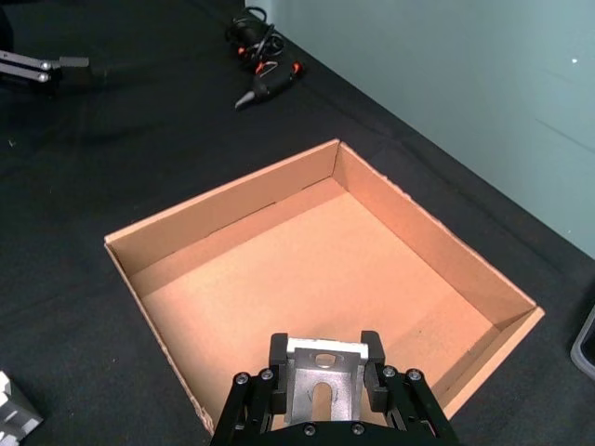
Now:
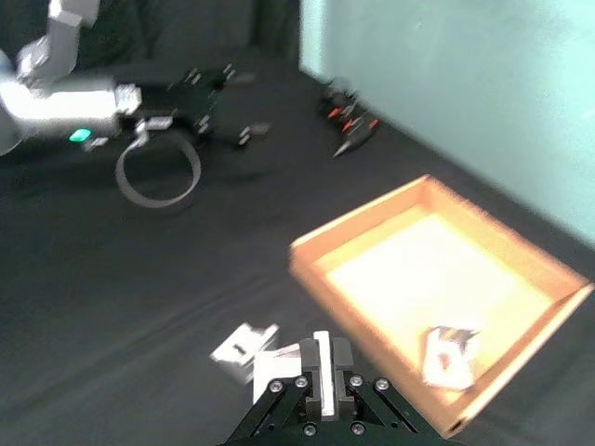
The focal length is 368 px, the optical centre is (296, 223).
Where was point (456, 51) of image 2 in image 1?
out of view
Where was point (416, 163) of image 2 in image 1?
[344, 121]
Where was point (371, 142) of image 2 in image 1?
[291, 91]
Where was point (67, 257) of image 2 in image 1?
out of view
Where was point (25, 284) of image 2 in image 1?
out of view
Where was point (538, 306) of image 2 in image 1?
[472, 332]
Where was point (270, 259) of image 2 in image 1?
[93, 257]
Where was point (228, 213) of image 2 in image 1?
[56, 186]
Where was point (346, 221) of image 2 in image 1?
[201, 204]
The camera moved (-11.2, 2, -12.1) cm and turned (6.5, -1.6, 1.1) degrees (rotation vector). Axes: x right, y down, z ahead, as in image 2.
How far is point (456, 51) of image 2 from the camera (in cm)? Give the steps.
Match in image 1: out of view, so can't triangulate
Depth by eye ≈ 76.6 cm
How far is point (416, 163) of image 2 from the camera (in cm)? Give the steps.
Match in image 1: (344, 121)
Lens distortion: small
With the camera's turn undone = (344, 121) rotated by (-6.5, 1.6, -1.1) degrees = (352, 163)
Disparity in x = 352 - 416 = -64 px
Pixels from centre = 352 - 296 = 56 px
Depth = (focal length · move right - pixels from centre · move ahead) / disparity = (368 · (-11.2) - 56 · (-12.1)) / (-64) = (-4121.6 - (-677.6)) / (-64) = -3444 / (-64) = 53.8 cm
